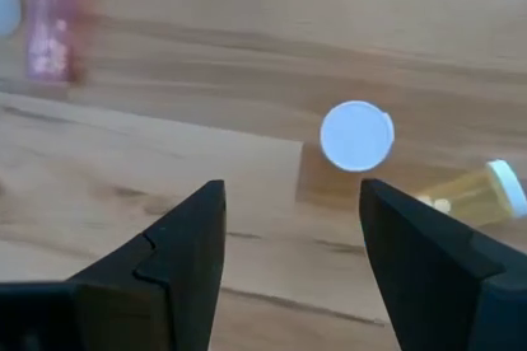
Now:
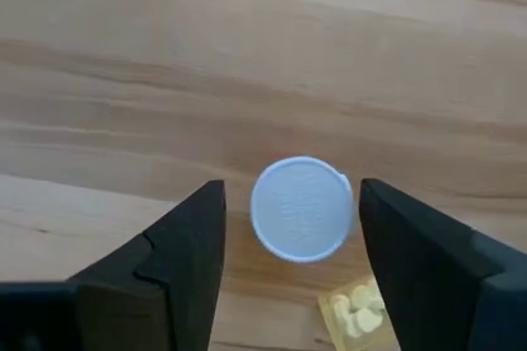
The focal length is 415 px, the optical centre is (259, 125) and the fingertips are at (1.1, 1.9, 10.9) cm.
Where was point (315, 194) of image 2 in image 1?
[364, 126]
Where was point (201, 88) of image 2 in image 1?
[287, 50]
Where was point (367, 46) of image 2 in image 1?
[422, 11]
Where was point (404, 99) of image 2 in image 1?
[454, 55]
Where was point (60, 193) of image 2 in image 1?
[186, 130]
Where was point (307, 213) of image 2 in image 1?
[358, 138]
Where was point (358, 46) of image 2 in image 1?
[416, 12]
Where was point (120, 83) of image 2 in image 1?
[226, 48]
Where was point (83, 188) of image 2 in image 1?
[201, 126]
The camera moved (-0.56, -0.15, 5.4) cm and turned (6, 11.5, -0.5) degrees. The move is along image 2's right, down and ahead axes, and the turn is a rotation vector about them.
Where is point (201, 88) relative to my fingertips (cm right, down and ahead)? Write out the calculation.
In image 1: (287, 50)
Lens distortion: small
Corrected for the turn = (287, 50) rotated by (-6, -11.5, 0.5) degrees = (204, 94)
Disparity in y = 94 - 88 = 6 px, too small to triangulate
Depth ≈ 17.1 cm
Right of the camera = (x - centre x) · depth / focal length = (201 - 259) · 17.1 / 415 = -2.4 cm
Down from the camera = (y - centre y) · depth / focal length = (88 - 125) · 17.1 / 415 = -1.5 cm
From the fingertips = (right, down, depth) - fingertips = (-2.4, -1.5, 17.1) - (1.1, 1.9, 10.9) = (-3.5, -3.4, 6.2) cm
Is that point where the fingertips would close? no
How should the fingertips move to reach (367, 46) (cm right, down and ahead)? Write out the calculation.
In image 1: (422, 11)
Lens distortion: small
Corrected for the turn = (422, 11) rotated by (-6, -11.5, 0.5) degrees = (330, 63)
Disparity in x = 330 - 367 = -37 px
Pixels from centre = 330 - 259 = 71 px
Depth = (focal length · move right - pixels from centre · move ahead) / disparity = (415 · (-0.56) - 71 · 5.4) / (-37) = (-232.4 - 383.4) / (-37) = -615.8 / (-37) = 16.6 cm
Right of the camera = (x - centre x) · depth / focal length = (367 - 259) · 16.6 / 415 = 4.3 cm
Down from the camera = (y - centre y) · depth / focal length = (46 - 125) · 16.6 / 415 = -3.2 cm
From the fingertips = (right, down, depth) - fingertips = (4.3, -3.2, 16.6) - (1.1, 1.9, 10.9) = (3.2, -5.1, 5.7) cm
Is that point where the fingertips would close? no
